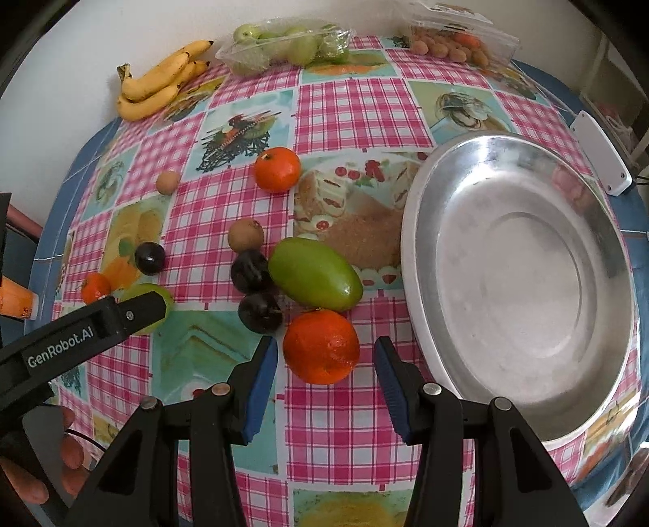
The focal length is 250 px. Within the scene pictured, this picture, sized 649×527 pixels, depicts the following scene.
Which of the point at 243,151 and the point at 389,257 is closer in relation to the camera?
the point at 389,257

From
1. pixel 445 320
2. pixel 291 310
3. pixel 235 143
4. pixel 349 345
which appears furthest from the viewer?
pixel 235 143

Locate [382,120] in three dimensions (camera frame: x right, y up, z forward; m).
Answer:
(0.057, 0.152, 0.199)

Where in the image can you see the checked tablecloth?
[344, 105]

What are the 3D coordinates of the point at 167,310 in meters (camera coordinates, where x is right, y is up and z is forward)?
(-0.118, -0.024, 0.162)

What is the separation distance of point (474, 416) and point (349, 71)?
348mm

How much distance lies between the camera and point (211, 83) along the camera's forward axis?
0.29 metres

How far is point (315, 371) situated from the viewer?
0.11m

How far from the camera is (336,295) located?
13.4 centimetres

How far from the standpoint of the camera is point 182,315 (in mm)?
173

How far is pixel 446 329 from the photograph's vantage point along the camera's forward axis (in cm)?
13.8

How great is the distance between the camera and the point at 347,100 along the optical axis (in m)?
0.21

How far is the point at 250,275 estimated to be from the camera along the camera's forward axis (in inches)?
5.94

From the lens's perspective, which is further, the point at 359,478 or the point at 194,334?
the point at 194,334

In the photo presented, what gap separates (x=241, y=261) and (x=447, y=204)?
5.78 inches

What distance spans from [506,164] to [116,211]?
1.411 ft

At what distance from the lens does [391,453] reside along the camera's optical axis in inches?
4.90

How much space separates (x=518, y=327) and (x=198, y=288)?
0.24 meters
